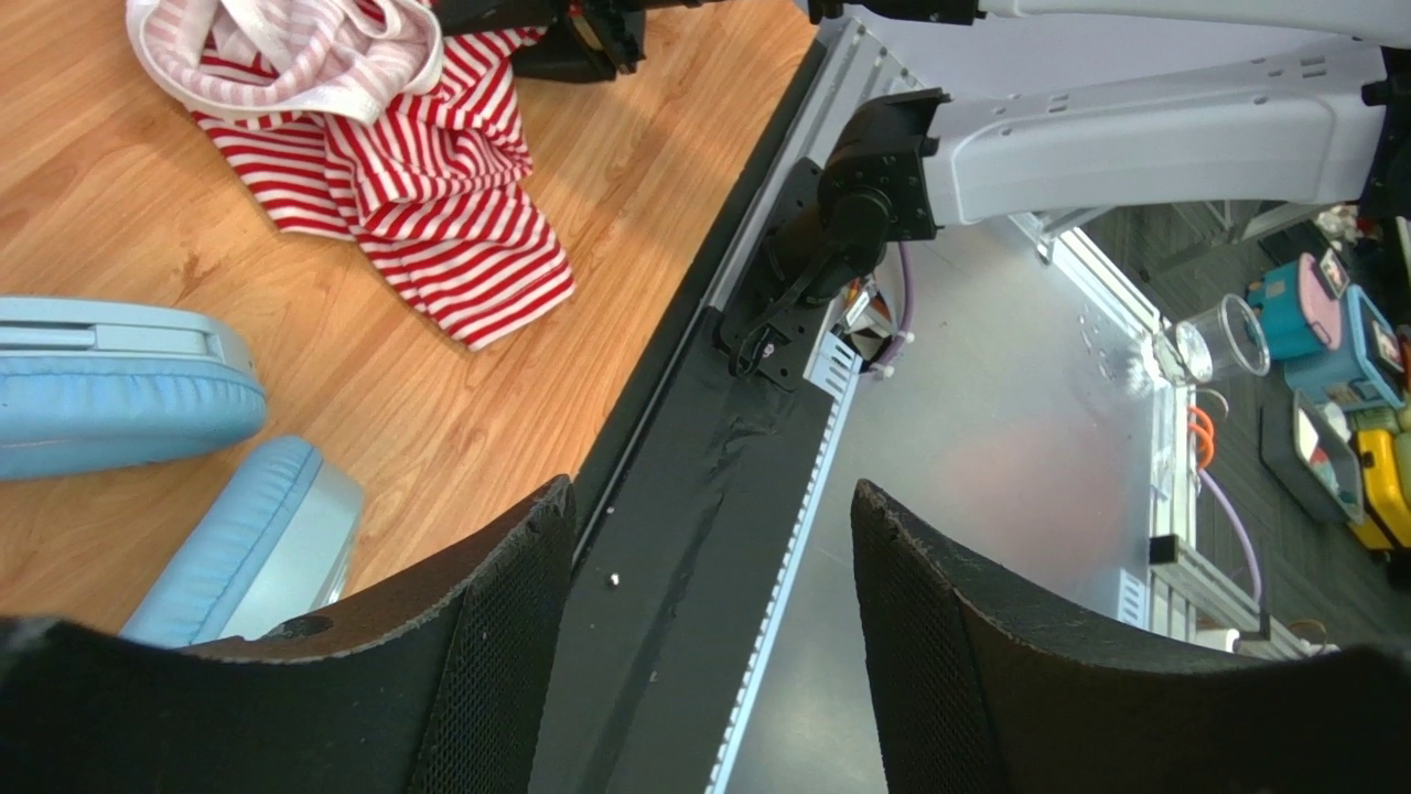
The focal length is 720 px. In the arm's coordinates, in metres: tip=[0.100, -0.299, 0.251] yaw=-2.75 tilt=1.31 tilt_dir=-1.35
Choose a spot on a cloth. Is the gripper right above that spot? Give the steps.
Cloth: at (394, 180)
Where the gripper would land: (452, 604)
Gap right in the image ≈ -0.065 m
Gap up in the image ≈ 0.183 m
Image right, in the arm's axes = (cos(yaw), sin(yaw)) = (cos(-2.75), sin(-2.75)) = (-0.924, -0.382)
Image up, in the arm's axes = (-sin(yaw), cos(yaw)) = (0.382, -0.924)
Move = gap right × image right + gap up × image up = -0.065 × (-0.924, -0.382) + 0.183 × (0.382, -0.924) = (0.130, -0.144) m
Goal = tip + move = (0.100, -0.299) + (0.130, -0.144) = (0.230, -0.443) m
Length of the move = √(0.130² + (-0.144)²) = 0.194 m
Lined up (within 0.02 m)? 0.194 ≥ 0.02, so no
